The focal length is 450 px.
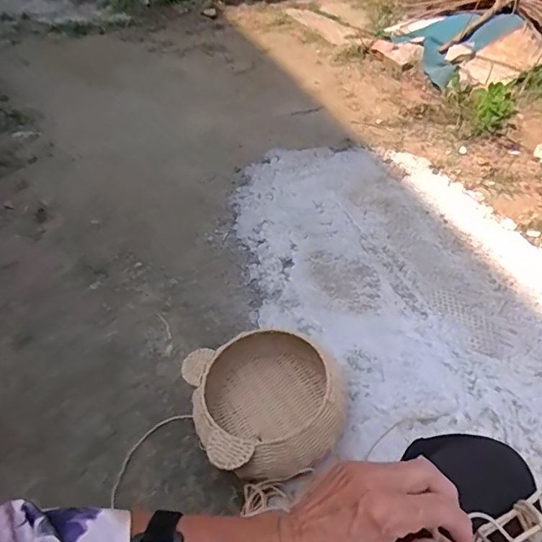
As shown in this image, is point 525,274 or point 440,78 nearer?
point 525,274

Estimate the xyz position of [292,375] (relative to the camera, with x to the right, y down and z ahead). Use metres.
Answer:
(0.049, 0.234, 1.009)

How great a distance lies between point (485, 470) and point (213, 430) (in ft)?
1.636

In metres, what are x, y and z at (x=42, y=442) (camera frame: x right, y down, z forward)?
(-0.478, 0.358, 0.946)

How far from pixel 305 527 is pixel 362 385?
2.383 ft

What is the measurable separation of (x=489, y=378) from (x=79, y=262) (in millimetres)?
1117

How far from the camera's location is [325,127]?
6.361ft

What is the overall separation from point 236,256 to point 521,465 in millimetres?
990

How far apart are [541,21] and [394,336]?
2.101 metres

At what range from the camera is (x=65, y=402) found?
97.7 cm

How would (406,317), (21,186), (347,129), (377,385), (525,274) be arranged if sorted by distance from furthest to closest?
(347,129), (21,186), (525,274), (406,317), (377,385)

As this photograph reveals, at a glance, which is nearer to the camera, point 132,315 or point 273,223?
point 132,315

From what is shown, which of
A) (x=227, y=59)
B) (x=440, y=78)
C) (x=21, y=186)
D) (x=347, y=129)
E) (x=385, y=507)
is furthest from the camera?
(x=227, y=59)

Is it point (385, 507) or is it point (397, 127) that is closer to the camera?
point (385, 507)

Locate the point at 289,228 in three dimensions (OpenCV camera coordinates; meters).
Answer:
(0.058, -0.135, 1.419)

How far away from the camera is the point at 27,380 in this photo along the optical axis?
105.3cm

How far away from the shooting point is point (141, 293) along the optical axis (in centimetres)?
123.2

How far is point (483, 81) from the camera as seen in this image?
2.181 metres

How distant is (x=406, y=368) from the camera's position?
103.6 centimetres

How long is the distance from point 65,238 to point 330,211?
0.811 meters

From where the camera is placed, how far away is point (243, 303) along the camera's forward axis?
1213mm

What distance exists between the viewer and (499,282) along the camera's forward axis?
1.248 meters

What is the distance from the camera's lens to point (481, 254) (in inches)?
52.59
